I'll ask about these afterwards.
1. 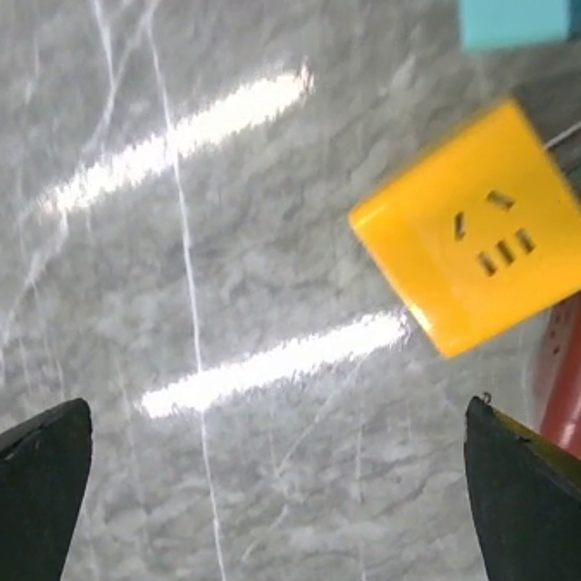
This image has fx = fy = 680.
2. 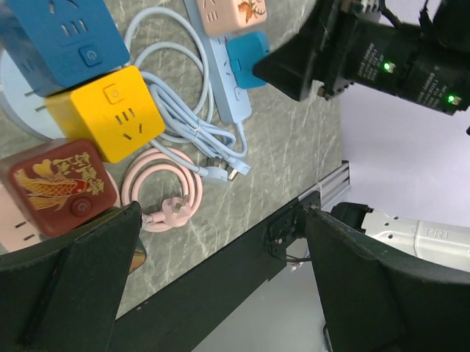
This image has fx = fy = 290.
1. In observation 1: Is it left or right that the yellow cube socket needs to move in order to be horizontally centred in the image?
left
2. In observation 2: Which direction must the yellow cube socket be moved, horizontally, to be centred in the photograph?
right
